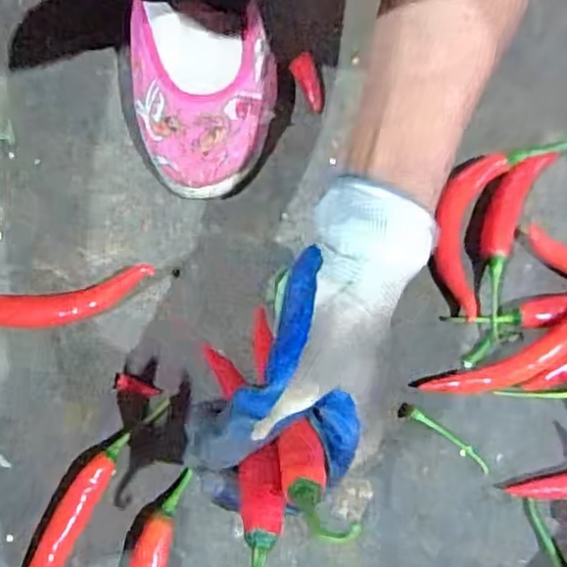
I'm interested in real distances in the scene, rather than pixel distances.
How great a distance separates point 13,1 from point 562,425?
487 millimetres

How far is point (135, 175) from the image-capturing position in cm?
45.5

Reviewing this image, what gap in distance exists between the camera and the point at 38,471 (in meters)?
0.367

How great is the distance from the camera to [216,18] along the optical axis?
450 millimetres

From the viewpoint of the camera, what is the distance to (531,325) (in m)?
0.434

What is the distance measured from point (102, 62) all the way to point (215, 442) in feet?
1.058

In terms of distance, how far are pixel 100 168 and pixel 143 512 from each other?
238 mm

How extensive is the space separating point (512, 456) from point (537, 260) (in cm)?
13.4

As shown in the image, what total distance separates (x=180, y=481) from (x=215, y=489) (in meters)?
0.091

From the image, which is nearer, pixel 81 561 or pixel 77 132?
pixel 81 561

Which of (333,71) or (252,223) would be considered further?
(333,71)

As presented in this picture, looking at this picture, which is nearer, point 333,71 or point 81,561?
point 81,561

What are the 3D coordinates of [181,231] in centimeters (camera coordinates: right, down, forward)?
(-7.1, -3.2, 44.2)

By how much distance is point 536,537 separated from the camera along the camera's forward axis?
1.274ft

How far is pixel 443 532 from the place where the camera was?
38.4 cm

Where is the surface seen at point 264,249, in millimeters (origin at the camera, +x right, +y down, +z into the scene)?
(-15, -19, 445)

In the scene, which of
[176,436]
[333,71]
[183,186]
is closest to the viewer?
[176,436]

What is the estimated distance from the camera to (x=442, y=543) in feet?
1.248

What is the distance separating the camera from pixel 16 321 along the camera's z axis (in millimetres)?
391

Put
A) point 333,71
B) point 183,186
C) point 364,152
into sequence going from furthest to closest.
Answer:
1. point 333,71
2. point 183,186
3. point 364,152

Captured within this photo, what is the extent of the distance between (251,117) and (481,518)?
293mm

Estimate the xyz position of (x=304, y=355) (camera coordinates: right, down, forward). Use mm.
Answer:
(8, 32, 276)

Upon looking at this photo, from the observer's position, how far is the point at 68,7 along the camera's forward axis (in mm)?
501
